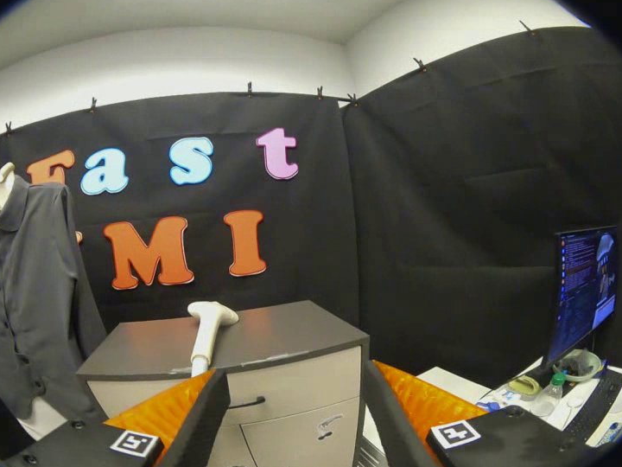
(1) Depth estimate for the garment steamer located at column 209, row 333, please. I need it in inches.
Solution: 19.1 inches
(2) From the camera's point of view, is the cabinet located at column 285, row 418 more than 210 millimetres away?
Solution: yes
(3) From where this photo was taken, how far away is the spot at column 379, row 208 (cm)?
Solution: 136.0 centimetres
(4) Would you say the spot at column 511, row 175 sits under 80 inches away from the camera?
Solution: yes
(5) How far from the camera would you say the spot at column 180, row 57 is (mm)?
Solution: 1260 millimetres
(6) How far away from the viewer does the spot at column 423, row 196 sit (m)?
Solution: 1.175 metres
